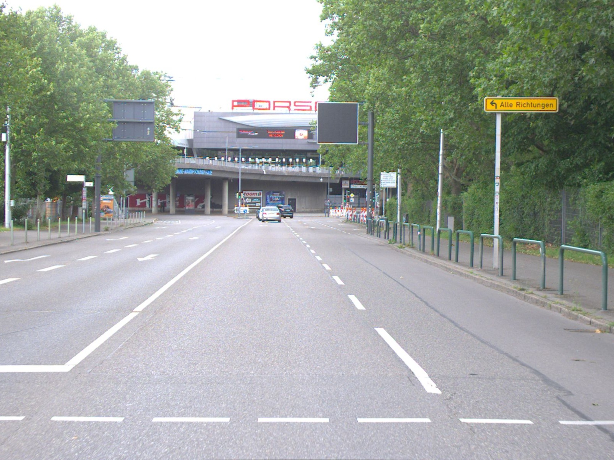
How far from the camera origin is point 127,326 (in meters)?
16.4

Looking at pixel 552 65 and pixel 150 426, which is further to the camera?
pixel 552 65

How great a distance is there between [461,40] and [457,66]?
1.08 meters

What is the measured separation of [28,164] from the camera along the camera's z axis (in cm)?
7130

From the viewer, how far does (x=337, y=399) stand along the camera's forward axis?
10516mm

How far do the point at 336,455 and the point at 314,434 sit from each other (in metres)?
0.74

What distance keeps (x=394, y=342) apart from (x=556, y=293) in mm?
8673

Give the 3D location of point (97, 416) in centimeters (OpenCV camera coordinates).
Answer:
(-152, 135, 954)

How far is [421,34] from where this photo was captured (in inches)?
2043

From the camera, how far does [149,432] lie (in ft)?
29.0

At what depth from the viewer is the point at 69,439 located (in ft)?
28.0

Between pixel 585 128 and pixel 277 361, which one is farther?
pixel 585 128

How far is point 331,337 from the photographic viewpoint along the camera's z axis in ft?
50.9

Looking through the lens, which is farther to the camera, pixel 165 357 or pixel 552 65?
pixel 552 65

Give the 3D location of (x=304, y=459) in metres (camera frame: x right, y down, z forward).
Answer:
(-0.01, 1.38, 7.97)

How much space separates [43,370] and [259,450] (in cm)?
435

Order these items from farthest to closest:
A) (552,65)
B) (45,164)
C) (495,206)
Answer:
(45,164), (495,206), (552,65)

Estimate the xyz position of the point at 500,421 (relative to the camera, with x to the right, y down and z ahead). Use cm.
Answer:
(140, 138, 954)

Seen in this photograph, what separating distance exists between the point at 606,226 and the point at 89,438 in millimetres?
32653

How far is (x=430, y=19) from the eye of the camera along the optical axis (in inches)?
1760

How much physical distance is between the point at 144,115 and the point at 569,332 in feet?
201

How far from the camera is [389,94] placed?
74692 millimetres

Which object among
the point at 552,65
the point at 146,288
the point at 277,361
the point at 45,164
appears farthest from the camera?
the point at 45,164
